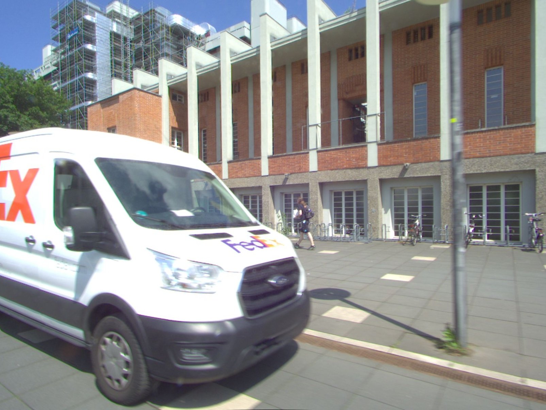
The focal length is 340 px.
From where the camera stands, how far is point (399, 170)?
47.1 ft

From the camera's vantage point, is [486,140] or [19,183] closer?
[19,183]

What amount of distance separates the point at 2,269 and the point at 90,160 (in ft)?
6.81

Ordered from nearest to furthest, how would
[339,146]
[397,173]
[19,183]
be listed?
[19,183]
[397,173]
[339,146]

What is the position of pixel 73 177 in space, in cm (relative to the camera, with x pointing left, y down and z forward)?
(222, -29, 369)

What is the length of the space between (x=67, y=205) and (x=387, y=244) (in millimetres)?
11352

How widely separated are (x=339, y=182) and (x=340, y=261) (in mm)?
7642

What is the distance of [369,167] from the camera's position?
15.1 m

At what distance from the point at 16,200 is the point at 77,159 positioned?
124 cm

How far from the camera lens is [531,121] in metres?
13.9

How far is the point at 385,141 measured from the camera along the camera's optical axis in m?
14.6

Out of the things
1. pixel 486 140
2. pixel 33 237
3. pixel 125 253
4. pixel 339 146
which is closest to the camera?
pixel 125 253

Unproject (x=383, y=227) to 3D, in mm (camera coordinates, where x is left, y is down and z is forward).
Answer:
(-4462, 891, 13658)

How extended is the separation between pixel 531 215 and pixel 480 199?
1662 mm

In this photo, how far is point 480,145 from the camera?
41.4 feet

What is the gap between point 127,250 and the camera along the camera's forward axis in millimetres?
2615

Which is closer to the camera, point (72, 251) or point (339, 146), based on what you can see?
point (72, 251)

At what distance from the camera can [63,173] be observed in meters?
3.44

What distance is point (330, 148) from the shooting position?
18.9 metres

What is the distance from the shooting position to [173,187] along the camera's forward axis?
189 inches

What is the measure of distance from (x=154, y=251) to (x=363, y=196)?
14.5 meters

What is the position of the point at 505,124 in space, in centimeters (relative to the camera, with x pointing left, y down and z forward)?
(-980, -324, 1435)

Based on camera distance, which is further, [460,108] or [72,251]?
[460,108]
